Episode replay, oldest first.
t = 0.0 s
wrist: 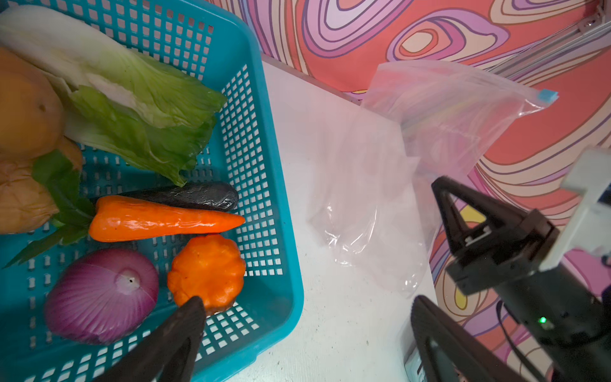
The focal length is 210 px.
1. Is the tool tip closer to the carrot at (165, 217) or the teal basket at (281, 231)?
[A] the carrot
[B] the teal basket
B
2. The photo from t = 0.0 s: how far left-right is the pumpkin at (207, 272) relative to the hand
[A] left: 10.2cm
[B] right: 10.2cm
A
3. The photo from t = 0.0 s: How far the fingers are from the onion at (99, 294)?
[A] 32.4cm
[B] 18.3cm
B
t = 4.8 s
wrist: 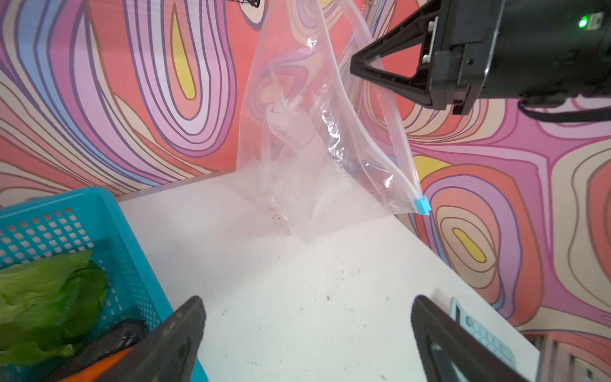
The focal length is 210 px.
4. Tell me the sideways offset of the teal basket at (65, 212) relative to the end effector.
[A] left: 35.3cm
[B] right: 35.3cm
A
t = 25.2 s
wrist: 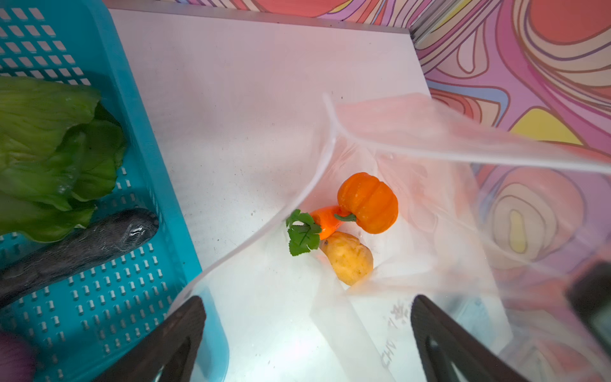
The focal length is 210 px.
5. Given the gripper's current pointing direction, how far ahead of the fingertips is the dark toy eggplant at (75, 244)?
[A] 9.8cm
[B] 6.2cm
A
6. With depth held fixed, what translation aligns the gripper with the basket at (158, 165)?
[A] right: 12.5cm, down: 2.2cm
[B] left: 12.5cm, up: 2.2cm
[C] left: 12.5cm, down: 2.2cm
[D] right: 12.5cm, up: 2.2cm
B
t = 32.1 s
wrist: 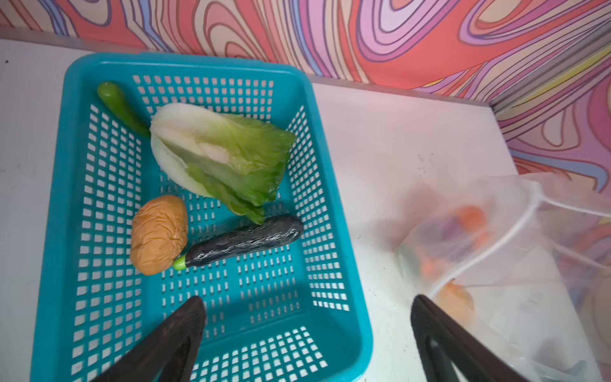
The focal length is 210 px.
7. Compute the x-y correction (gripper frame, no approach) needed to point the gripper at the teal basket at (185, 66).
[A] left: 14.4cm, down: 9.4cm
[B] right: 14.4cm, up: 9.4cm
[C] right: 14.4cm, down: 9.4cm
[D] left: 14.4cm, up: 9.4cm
D
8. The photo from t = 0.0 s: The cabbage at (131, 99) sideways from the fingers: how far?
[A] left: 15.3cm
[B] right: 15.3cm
A
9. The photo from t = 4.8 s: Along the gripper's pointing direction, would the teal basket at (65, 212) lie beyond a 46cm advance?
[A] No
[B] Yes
A
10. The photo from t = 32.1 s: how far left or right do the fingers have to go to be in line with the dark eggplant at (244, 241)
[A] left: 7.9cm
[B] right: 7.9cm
A
